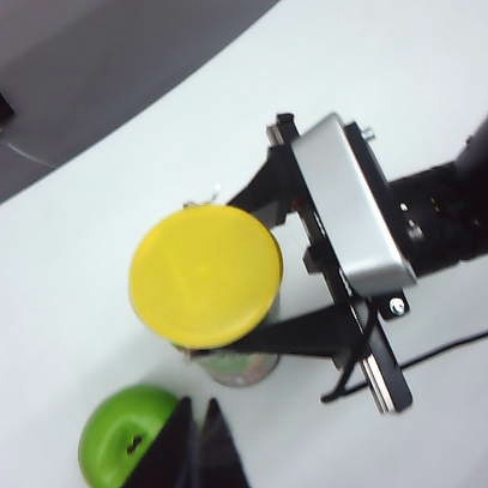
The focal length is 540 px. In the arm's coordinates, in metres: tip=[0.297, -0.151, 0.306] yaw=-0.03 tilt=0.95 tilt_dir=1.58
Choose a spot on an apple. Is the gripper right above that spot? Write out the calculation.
Apple: pixel (126, 422)
Spot straight below the gripper: (258, 451)
Offset right in the image ≈ -0.088 m
Offset up in the image ≈ 0.015 m
Image right, in the arm's axes = (cos(yaw), sin(yaw)) = (cos(-0.03), sin(-0.03)) = (1.000, -0.030)
Image up, in the arm's axes = (-sin(yaw), cos(yaw)) = (0.030, 1.000)
Move = offset right * image right + offset up * image up = -0.088 * (1.000, -0.030) + 0.015 * (0.030, 1.000) = (-0.088, 0.018) m
Goal = tip + move = (0.297, -0.151) + (-0.088, 0.018) = (0.209, -0.133) m
Length of the move = sqrt((-0.088)^2 + 0.018^2) = 0.090 m
Lined up (within 0.02 m)? 0.090 >= 0.02, so no
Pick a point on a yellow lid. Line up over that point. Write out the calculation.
Yellow lid: pixel (206, 269)
Spot straight below the gripper: (258, 451)
Offset right in the image ≈ -0.019 m
Offset up in the image ≈ 0.075 m
Image right, in the arm's axes = (cos(yaw), sin(yaw)) = (cos(-0.03), sin(-0.03)) = (1.000, -0.030)
Image up, in the arm's axes = (-sin(yaw), cos(yaw)) = (0.030, 1.000)
Move = offset right * image right + offset up * image up = -0.019 * (1.000, -0.030) + 0.075 * (0.030, 1.000) = (-0.017, 0.076) m
Goal = tip + move = (0.297, -0.151) + (-0.017, 0.076) = (0.280, -0.075) m
Length of the move = sqrt((-0.017)^2 + 0.076^2) = 0.078 m
Lined up before the move (within 0.02 m)? 0.078 >= 0.02, so no
